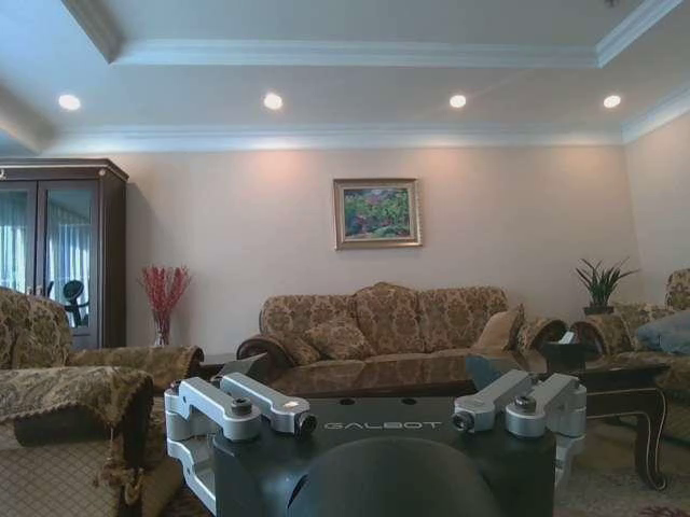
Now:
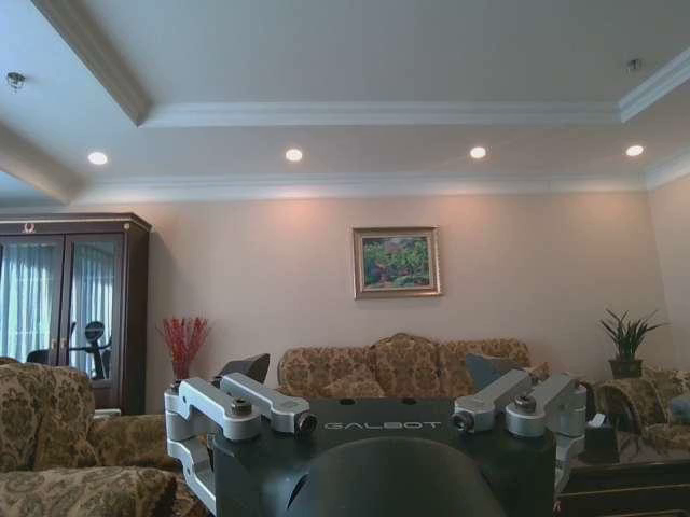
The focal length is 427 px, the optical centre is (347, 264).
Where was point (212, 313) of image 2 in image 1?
[193, 264]
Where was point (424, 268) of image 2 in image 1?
[404, 219]
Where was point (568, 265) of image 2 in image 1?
[546, 217]
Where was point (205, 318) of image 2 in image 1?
[185, 268]
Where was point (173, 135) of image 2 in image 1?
[147, 75]
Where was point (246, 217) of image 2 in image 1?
[225, 167]
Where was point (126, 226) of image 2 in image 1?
[101, 172]
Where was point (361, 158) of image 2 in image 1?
[341, 106]
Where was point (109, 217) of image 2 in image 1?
[83, 162]
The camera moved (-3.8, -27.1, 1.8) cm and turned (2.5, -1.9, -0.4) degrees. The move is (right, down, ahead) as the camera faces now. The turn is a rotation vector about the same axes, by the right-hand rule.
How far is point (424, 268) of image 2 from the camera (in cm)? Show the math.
Match in image 1: (404, 219)
Lens distortion: small
Without the rotation = (404, 219) rotated by (-2.5, 1.9, 0.4) degrees = (418, 238)
Shift in y = 238 - 268 = -30 px
Pixels from centre = 238 - 264 = -26 px
Depth = (focal length · move down - pixels from centre · move ahead) / shift = (427 · (-27.1) - (-26) · 1.8) / (-30) = (-11571.7 - (-46.8)) / (-30) = -11524.9 / (-30) = 384.2 cm
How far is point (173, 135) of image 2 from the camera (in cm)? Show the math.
Match in image 1: (147, 75)
Lens distortion: small
Without the rotation = (147, 75) rotated by (-2.5, 1.9, 0.4) degrees = (169, 98)
Shift in y = 98 - 135 = -37 px
Pixels from centre = 98 - 264 = -166 px
Depth = (focal length · move down - pixels from centre · move ahead) / shift = (427 · (-27.1) - (-166) · 1.8) / (-37) = (-11571.7 - (-298.8)) / (-37) = -11272.9 / (-37) = 304.7 cm
